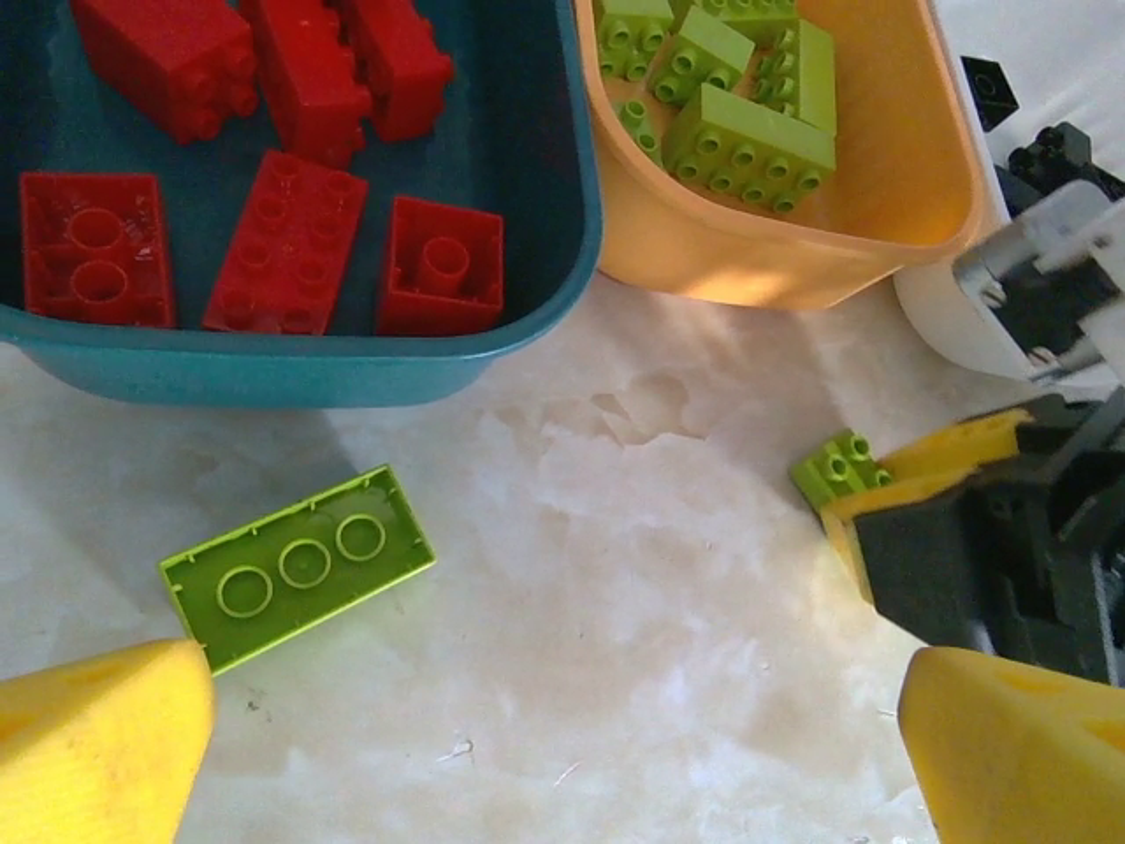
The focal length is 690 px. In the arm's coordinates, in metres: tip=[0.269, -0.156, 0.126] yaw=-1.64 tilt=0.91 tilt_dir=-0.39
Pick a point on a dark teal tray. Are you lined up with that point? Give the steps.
Dark teal tray: at (528, 336)
Where the gripper would land, going straight down: (401, 697)
Offset right in the picture: about 0.011 m
Offset up in the picture: about 0.079 m
Picture right, in the arm's axes = (cos(yaw), sin(yaw)) = (cos(-1.64), sin(-1.64)) = (-0.069, -0.998)
Picture up, in the arm's axes = (-sin(yaw), cos(yaw)) = (0.998, -0.069)
Move = offset right * picture right + offset up * picture up = 0.011 * (-0.069, -0.998) + 0.079 * (0.998, -0.069) = (0.078, -0.016) m
Target = tip + move = (0.269, -0.156) + (0.078, -0.016) = (0.347, -0.172) m
Distance to move = sqrt(0.078^2 + (-0.016)^2) = 0.080 m
Lined up (within 0.02 m)? 0.080 >= 0.02, so no
